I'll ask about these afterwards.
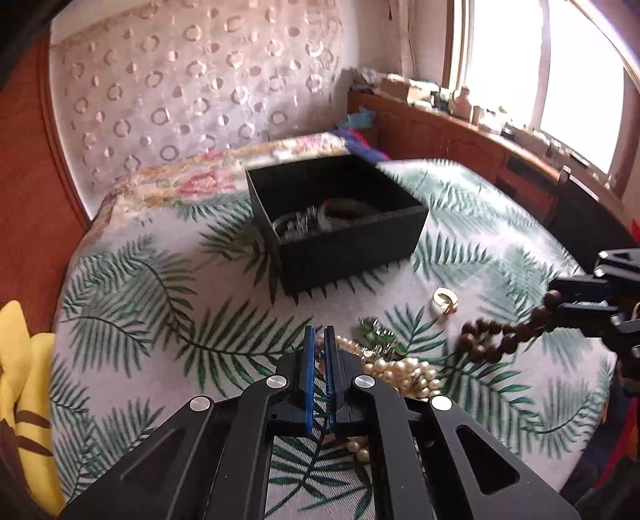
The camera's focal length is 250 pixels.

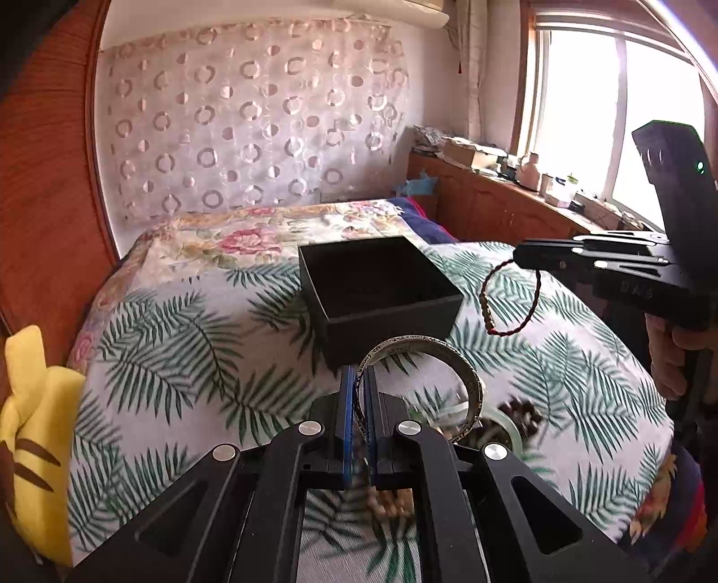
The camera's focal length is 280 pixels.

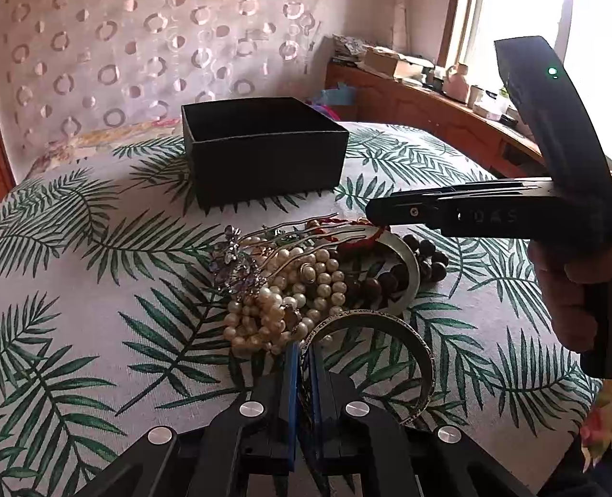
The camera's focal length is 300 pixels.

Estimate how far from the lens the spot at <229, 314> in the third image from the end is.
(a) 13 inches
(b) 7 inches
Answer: (b)
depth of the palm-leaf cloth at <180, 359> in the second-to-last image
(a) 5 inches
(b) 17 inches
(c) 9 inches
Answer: (c)
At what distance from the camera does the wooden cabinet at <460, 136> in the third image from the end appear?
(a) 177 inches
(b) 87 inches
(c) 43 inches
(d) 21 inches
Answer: (c)
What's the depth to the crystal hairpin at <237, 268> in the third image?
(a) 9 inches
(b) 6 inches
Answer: (b)
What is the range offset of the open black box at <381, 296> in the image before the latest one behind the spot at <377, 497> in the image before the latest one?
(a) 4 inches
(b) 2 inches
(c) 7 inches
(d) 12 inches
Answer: (c)
